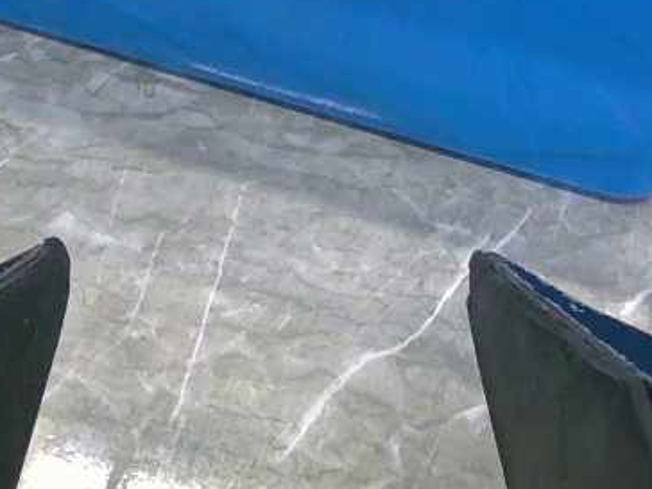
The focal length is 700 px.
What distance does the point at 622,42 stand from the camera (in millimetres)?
191

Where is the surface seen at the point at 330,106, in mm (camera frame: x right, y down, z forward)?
(2, -53, 264)

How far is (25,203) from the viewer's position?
239mm

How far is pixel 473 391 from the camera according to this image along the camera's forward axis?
9.17 inches

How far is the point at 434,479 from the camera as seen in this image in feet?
0.71

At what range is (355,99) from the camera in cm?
25.5

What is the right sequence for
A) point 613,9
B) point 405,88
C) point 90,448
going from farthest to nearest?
point 405,88 → point 90,448 → point 613,9

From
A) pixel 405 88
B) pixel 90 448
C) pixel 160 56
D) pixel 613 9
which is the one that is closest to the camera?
pixel 613 9

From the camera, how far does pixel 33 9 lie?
0.26m

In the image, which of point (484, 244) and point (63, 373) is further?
point (484, 244)

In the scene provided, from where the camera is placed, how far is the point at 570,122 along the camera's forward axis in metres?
0.23

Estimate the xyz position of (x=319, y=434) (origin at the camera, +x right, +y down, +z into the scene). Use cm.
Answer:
(-0.2, 5.7, 21.9)

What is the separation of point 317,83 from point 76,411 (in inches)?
5.37

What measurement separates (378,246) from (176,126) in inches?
3.52

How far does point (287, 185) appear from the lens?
0.850ft

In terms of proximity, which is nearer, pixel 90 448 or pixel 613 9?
pixel 613 9

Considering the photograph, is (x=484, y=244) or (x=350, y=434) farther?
(x=484, y=244)

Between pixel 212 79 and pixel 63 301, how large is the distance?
0.468 ft

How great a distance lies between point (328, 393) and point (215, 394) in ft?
0.12

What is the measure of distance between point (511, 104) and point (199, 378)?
134 millimetres

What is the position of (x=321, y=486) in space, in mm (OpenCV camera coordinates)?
(-1, 70, 212)

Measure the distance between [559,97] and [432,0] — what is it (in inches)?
2.23

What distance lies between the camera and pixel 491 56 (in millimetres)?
212
